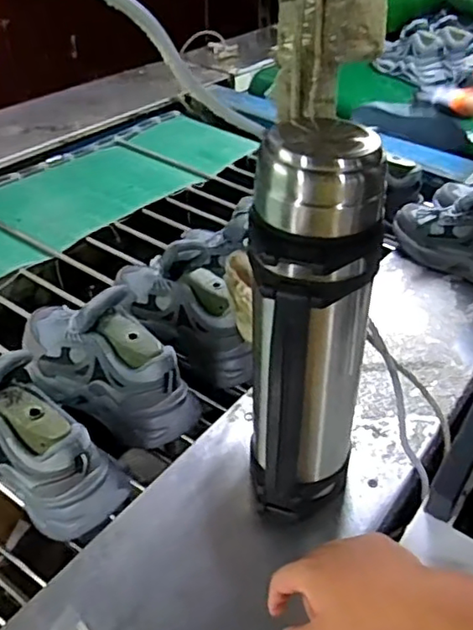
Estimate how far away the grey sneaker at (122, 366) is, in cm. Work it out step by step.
Opposite edges: (56, 306), (161, 447)
True span parallel to the image plane ≈ 22.2 cm
Span in the image = √((161 − 56)² + (447 − 306)²) = 176 px
Focal length ≈ 600 px
Distance = focal length × true span / span in the image = 600 × 22.2 / 176 = 75.7 cm
